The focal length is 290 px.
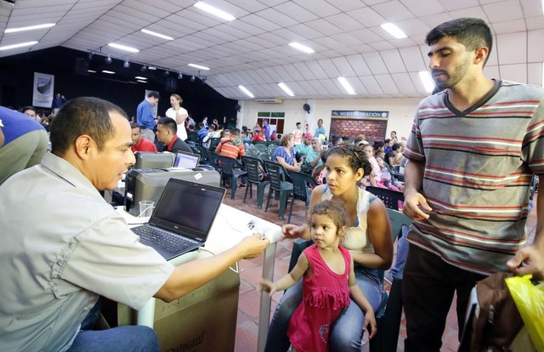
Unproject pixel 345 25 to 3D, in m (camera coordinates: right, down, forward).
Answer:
(1.80, -3.68, 7.13)

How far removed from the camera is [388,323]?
1351 millimetres

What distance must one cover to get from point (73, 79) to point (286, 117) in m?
10.8

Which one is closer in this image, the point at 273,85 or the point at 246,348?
the point at 246,348

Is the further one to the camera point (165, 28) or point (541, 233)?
point (165, 28)

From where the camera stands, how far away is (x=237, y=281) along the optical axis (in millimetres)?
1614

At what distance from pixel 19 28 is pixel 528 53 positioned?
12.0 meters

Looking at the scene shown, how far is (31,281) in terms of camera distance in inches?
29.7

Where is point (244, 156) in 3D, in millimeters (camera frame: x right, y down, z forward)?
(-491, -340, 5164)

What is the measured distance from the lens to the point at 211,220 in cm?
147

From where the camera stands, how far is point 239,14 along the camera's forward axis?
7.01m

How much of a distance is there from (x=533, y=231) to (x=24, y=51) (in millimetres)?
16059

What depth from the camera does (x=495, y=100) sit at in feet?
3.57

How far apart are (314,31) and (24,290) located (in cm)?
824

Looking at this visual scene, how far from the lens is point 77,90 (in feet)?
47.5

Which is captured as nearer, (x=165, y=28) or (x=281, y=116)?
(x=165, y=28)

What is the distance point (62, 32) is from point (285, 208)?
31.4ft

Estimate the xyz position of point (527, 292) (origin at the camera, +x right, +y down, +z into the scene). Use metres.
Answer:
(0.73, 0.33, 0.83)

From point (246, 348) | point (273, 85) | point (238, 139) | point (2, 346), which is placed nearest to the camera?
point (2, 346)

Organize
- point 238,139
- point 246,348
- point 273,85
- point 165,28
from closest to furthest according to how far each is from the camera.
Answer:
point 246,348, point 238,139, point 165,28, point 273,85

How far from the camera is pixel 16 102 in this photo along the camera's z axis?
12.6 m

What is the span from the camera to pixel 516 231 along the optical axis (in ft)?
3.60

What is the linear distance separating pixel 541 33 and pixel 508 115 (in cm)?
795
